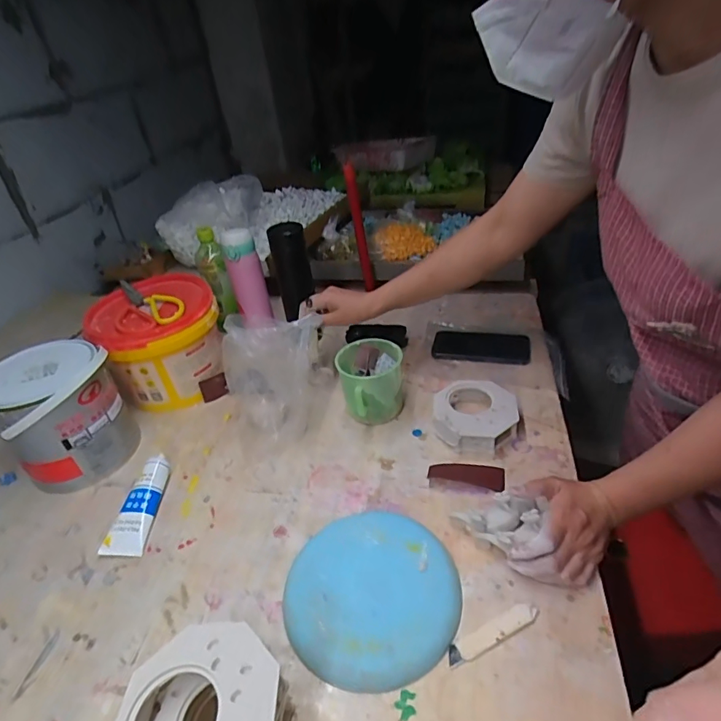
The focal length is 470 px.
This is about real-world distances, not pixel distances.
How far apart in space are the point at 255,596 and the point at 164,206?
166.8 centimetres

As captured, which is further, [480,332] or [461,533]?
[480,332]

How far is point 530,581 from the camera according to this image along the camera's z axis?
49.8cm

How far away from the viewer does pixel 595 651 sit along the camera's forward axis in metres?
0.445

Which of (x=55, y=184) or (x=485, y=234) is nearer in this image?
(x=485, y=234)

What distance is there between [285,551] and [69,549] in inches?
11.24

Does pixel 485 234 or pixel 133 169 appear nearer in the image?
pixel 485 234

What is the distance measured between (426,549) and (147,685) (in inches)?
11.67

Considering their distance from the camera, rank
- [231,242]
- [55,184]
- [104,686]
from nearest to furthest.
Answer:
[104,686], [231,242], [55,184]

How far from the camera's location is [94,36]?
4.863ft

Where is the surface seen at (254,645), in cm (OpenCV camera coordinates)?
(-8.5, 22.8, 37.4)

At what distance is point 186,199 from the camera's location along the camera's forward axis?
1159mm

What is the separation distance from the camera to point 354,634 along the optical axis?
18.04 inches

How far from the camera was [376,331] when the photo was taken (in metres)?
0.925

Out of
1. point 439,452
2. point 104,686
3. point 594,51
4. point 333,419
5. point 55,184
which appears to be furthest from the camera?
point 55,184

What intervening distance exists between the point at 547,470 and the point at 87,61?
1.757 m

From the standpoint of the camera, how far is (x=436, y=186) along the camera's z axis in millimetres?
1648

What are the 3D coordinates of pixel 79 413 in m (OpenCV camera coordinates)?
(-0.382, 0.071, 0.637)

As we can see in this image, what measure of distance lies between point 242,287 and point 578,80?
647 mm

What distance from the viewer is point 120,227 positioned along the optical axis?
1574 millimetres

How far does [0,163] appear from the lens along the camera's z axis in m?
1.163

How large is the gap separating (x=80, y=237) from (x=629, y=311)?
148.6cm

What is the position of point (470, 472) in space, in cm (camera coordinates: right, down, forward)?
(14.6, 14.9, 62.3)
